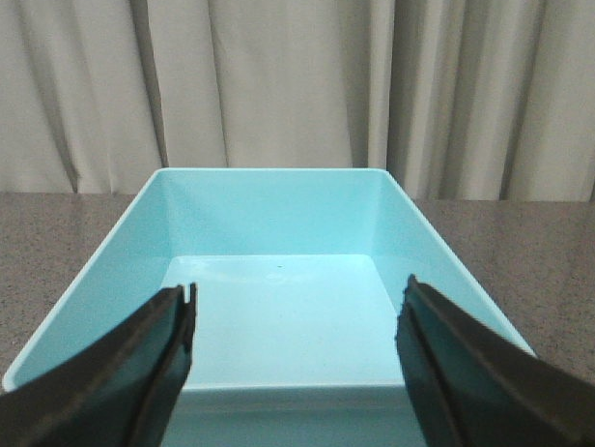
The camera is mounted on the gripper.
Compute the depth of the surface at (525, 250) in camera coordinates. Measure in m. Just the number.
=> 0.558
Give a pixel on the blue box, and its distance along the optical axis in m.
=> (274, 284), 0.472 m
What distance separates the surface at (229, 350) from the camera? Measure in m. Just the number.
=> 0.381
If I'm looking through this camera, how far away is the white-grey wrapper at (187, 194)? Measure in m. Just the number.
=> not visible
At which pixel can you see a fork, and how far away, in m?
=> fork not visible
